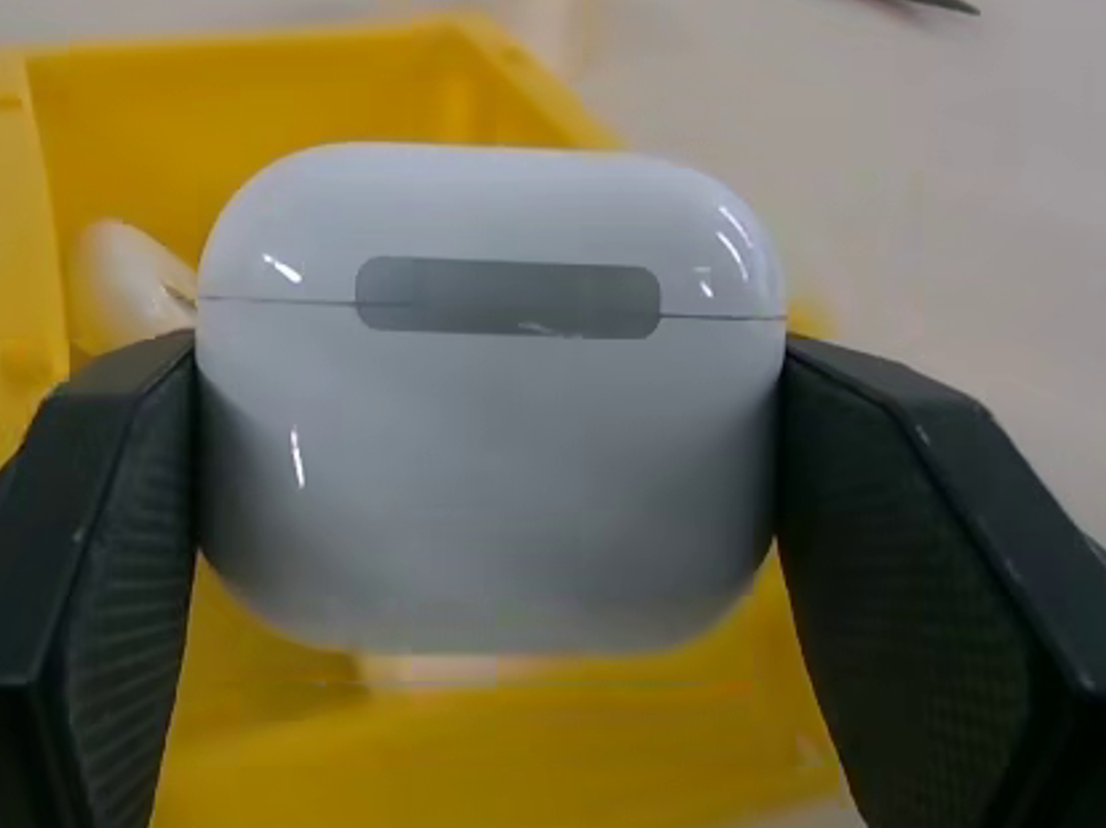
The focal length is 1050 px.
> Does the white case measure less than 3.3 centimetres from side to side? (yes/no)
no
